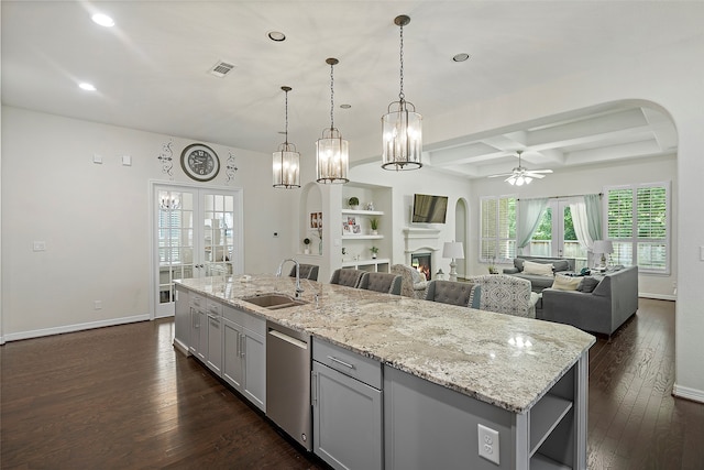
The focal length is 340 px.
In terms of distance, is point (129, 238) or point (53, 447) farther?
point (129, 238)

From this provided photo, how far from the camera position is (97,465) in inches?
79.3

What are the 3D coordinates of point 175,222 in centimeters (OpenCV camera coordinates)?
(-286, -20, 552)

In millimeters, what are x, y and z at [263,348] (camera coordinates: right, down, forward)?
(-620, 793, 2385)

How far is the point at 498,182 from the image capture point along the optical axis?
909cm

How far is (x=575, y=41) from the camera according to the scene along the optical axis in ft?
9.04

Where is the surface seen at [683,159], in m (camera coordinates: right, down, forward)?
(2.70, -0.62, 2.78)

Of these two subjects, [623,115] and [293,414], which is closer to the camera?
[293,414]

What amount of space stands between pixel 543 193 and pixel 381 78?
21.6ft

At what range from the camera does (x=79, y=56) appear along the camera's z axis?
2.98 metres

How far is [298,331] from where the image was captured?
81.0 inches

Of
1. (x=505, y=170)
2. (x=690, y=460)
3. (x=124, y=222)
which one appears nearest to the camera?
(x=690, y=460)

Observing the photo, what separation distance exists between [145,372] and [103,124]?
3.58 metres

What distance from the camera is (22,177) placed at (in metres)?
4.25

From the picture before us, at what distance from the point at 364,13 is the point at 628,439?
133 inches

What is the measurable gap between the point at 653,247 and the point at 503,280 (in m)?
4.95

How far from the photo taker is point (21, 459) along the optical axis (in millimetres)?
2055

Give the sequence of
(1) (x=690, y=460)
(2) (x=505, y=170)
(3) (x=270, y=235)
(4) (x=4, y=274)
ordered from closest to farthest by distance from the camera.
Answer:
1. (1) (x=690, y=460)
2. (4) (x=4, y=274)
3. (3) (x=270, y=235)
4. (2) (x=505, y=170)

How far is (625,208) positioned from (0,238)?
409 inches

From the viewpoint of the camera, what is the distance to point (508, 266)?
8914mm

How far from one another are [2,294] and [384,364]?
5.04 m

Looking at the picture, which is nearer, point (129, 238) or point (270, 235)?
point (129, 238)

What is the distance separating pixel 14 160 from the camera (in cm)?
420
